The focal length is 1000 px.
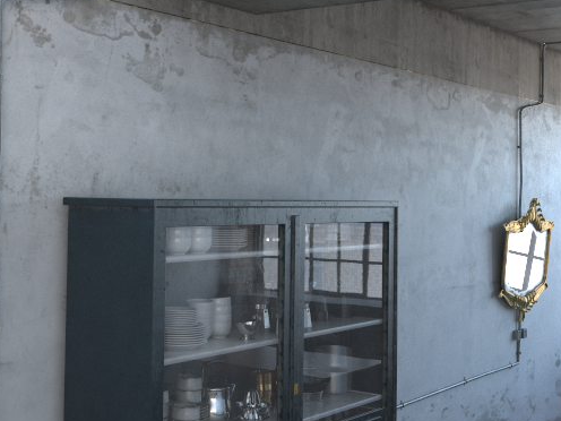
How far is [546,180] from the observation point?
10440 millimetres

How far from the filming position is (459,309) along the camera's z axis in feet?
28.5

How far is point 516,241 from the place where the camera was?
9.50 meters

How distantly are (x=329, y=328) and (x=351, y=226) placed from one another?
619mm

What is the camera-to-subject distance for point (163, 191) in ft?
17.7

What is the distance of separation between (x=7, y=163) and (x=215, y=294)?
1182mm

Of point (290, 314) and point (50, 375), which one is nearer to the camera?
point (50, 375)

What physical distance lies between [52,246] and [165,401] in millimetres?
906

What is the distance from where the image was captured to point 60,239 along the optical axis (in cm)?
478

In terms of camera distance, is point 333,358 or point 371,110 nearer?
point 333,358

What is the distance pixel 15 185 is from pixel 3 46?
2.07ft

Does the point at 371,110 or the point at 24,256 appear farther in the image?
the point at 371,110

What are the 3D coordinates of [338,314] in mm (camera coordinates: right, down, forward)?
(332, 594, 5871)

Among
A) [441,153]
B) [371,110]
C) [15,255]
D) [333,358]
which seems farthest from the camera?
[441,153]

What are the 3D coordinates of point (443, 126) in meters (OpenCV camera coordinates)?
(1.34, -0.70, 8.37)

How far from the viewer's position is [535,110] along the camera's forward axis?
33.3 feet

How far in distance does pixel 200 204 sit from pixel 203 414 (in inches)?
39.6

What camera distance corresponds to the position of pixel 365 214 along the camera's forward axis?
607 cm

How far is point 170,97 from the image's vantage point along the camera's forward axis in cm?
544

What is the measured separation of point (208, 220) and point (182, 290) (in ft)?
1.19

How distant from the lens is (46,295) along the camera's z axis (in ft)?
15.5

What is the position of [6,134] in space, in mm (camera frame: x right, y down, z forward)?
(-1247, -346, 4477)

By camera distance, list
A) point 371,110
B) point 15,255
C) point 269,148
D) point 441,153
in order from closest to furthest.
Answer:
1. point 15,255
2. point 269,148
3. point 371,110
4. point 441,153
